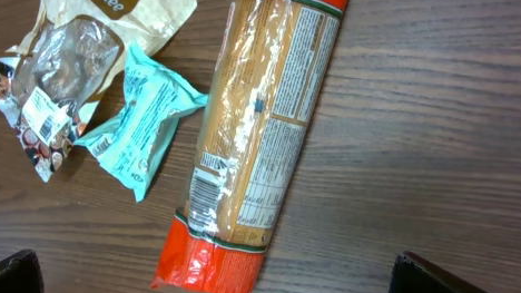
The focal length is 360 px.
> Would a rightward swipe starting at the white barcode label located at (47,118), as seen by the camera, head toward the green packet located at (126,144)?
yes
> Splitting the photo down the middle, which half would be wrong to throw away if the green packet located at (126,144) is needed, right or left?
left
